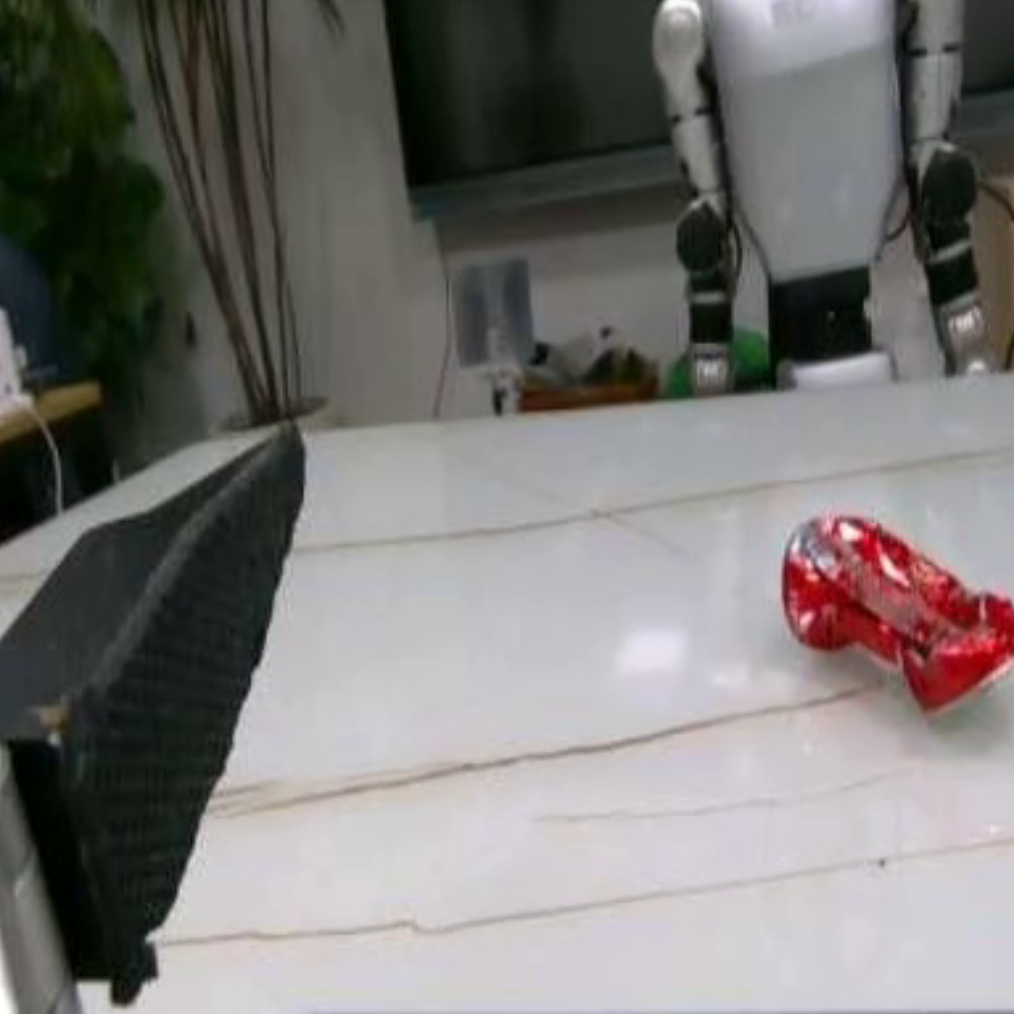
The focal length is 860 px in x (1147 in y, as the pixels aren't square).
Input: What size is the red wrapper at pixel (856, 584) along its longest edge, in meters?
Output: 0.118
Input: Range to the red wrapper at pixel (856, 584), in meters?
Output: 0.441
